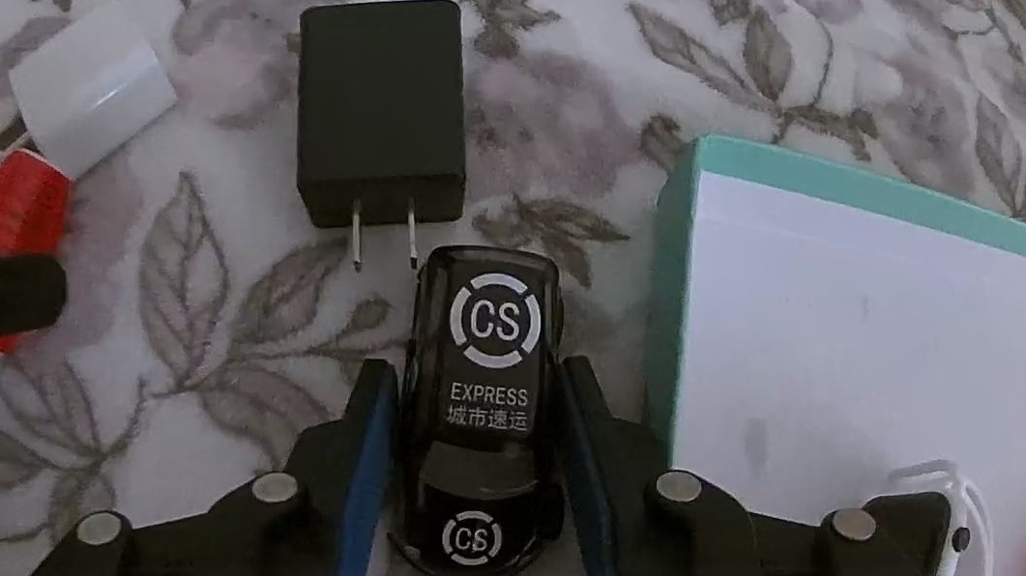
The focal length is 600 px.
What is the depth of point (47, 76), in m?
0.13
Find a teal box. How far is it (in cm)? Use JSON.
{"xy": [681, 236], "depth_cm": 11.8}
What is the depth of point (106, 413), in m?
0.12
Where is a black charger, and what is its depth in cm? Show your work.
Pixel: (381, 110)
Edges: (298, 135), (464, 131)
Size in the image = √((464 − 298)² + (135 − 131)²) = 166 px
True size ≈ 3.7 cm
Depth = focal length × true size ÷ size in the image = 600 × 3.7 ÷ 166 = 13.4 cm
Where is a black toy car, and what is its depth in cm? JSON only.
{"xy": [483, 410], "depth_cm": 10.1}
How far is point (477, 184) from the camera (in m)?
0.15
